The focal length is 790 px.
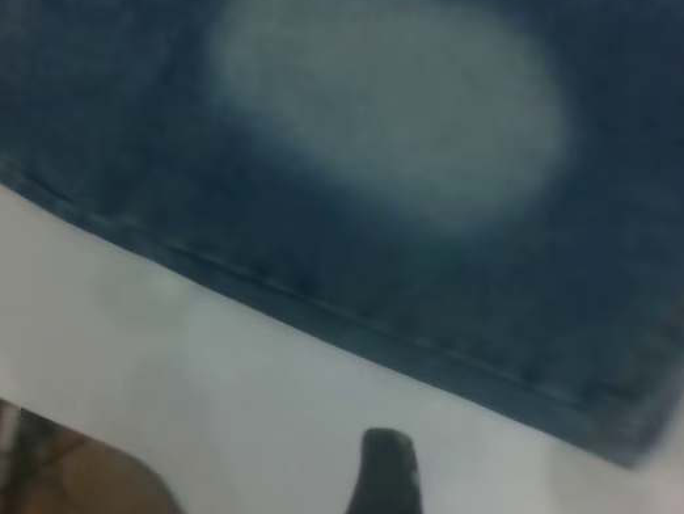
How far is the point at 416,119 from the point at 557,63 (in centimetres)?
6.1

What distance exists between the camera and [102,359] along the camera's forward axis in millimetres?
380

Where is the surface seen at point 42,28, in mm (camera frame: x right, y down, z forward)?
(-157, -120, 417)

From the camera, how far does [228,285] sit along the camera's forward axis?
36.4 cm

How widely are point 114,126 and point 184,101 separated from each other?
0.129ft

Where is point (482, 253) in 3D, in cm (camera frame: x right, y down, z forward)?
(5.8, -0.1, 33.2)

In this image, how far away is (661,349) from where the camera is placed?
0.306m

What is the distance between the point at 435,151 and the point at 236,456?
0.160 meters

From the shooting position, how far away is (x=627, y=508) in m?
0.300

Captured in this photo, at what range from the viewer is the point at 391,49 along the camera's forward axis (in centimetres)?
35.8

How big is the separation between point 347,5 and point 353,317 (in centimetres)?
14.3

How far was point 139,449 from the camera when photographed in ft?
1.203

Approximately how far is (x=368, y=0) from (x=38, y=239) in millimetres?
200

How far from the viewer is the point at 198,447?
35.8 cm

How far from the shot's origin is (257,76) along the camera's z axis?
0.375m

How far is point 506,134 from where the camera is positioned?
0.336 meters

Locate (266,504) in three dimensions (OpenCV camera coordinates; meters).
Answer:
(-0.033, 0.107, 0.344)

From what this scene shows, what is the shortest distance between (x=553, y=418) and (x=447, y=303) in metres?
0.061

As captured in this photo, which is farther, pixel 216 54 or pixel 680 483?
pixel 216 54

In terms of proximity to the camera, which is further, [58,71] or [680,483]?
[58,71]
